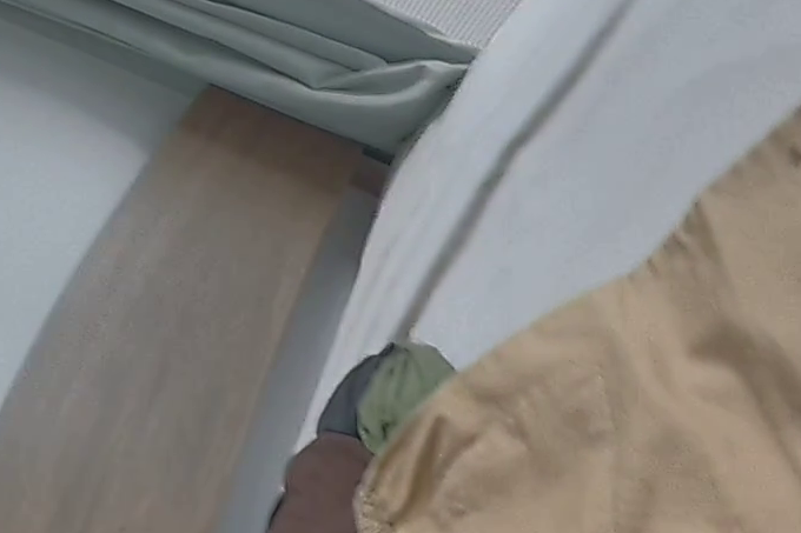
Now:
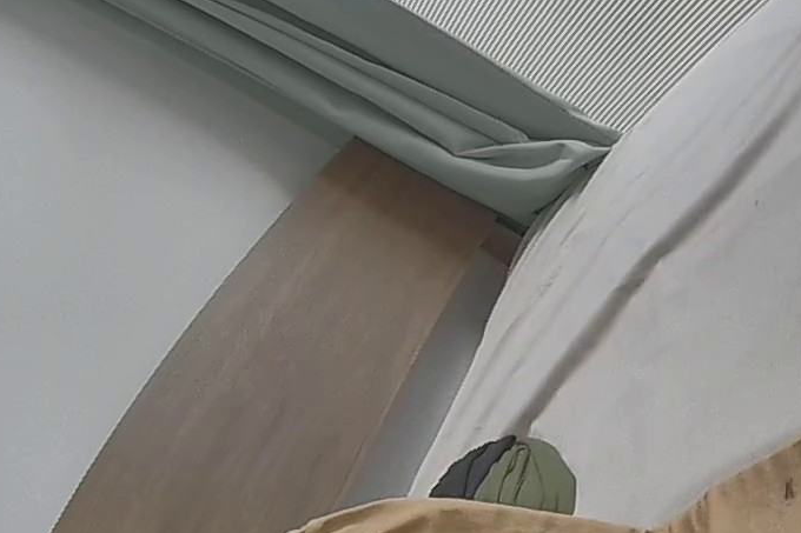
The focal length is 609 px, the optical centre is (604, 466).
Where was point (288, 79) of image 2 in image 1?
[137, 32]
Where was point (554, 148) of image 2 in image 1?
[414, 70]
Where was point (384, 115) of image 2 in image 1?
[239, 57]
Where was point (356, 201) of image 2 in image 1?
[218, 149]
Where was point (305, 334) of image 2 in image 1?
[180, 289]
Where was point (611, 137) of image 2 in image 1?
[470, 53]
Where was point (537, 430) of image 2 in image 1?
[416, 335]
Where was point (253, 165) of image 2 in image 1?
[109, 126]
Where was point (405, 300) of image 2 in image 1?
[277, 242]
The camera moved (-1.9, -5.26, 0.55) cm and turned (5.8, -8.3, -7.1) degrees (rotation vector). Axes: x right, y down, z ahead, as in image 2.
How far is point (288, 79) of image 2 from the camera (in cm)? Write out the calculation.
In image 1: (137, 32)
Lens distortion: too large to triangulate
Depth by eye ≈ 106.0 cm
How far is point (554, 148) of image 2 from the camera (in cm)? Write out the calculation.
In image 1: (414, 70)
Lens distortion: too large to triangulate
Depth by eye ≈ 116.5 cm
